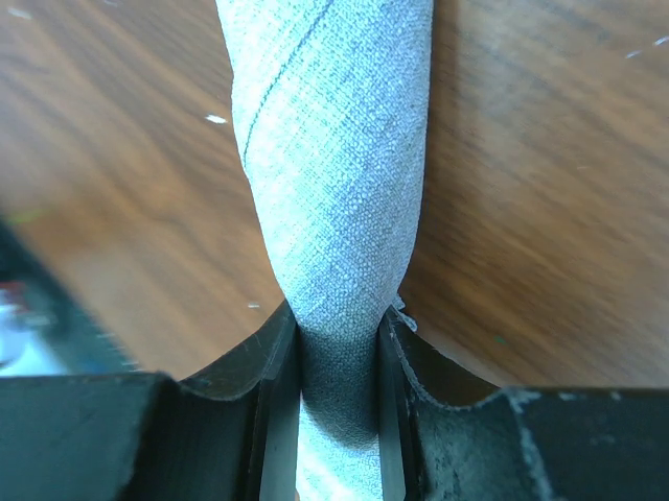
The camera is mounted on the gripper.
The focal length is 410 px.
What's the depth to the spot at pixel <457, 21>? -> 108 mm
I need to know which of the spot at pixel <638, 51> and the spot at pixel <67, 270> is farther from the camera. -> the spot at pixel <67, 270>
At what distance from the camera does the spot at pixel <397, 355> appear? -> 91 mm
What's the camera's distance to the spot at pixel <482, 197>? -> 122 mm
